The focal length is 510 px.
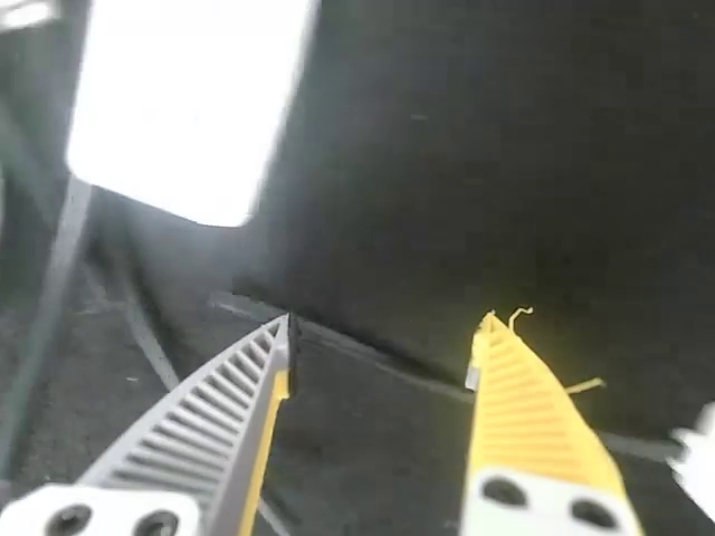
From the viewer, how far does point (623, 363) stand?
0.426 ft

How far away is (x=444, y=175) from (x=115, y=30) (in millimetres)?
69

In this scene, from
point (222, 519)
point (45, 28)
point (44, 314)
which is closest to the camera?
point (222, 519)

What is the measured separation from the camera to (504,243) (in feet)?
0.388

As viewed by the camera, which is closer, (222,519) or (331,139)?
(222,519)

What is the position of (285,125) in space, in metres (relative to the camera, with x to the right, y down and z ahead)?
(-0.013, -0.029, 0.108)

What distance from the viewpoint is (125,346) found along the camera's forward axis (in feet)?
0.412

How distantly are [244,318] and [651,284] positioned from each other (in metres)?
0.099

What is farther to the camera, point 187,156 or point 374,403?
point 374,403

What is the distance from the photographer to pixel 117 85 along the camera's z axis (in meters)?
0.087

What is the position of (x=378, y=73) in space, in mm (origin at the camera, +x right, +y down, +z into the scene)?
(7, -39, 105)

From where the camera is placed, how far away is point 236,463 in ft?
0.280

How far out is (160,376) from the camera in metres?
0.129

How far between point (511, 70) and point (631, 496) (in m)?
0.123

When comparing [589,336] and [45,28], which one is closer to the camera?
[45,28]

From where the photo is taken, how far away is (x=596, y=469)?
0.262 ft

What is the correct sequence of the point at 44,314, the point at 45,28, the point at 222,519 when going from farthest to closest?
the point at 44,314, the point at 45,28, the point at 222,519

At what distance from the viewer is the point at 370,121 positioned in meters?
0.108

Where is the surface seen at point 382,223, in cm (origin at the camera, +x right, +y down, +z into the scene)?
(0.9, -0.9, 11.6)

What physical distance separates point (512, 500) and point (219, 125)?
7.7 cm

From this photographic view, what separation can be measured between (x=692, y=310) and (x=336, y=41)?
0.348ft

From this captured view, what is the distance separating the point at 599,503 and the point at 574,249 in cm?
6.2

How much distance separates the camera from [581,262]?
0.394 ft
